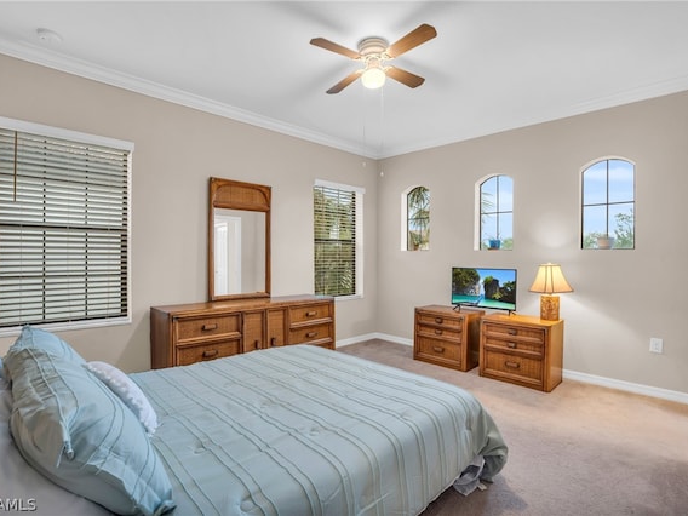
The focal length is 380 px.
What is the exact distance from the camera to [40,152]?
2928mm

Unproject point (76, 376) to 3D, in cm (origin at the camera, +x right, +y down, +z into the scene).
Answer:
(-85, 37, 119)

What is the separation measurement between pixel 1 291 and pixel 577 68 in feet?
15.8

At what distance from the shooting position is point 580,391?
3.61 m

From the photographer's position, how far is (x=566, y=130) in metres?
4.00

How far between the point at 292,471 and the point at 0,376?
1.10 m

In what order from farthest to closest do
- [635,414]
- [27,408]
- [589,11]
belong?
[635,414]
[589,11]
[27,408]

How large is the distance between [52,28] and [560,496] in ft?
14.1

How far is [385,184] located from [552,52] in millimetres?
3001

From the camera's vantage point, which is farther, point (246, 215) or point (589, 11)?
point (246, 215)

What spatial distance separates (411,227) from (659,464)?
12.2 ft

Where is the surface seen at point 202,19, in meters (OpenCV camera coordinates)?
(-0.94, -1.58, 2.51)

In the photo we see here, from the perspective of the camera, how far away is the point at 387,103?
3.91 meters

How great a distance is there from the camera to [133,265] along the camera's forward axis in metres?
3.39

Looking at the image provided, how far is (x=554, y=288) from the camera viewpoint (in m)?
3.76

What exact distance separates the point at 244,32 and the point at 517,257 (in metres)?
3.56

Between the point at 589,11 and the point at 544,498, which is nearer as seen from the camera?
the point at 544,498

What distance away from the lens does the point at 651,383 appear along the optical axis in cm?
354

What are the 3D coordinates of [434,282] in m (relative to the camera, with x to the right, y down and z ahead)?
(1.21, 0.33, 5.12)

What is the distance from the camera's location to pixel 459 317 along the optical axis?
168 inches

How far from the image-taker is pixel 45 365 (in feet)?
3.98

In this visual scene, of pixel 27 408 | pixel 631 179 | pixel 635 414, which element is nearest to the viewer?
pixel 27 408

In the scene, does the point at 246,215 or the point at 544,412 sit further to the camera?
the point at 246,215
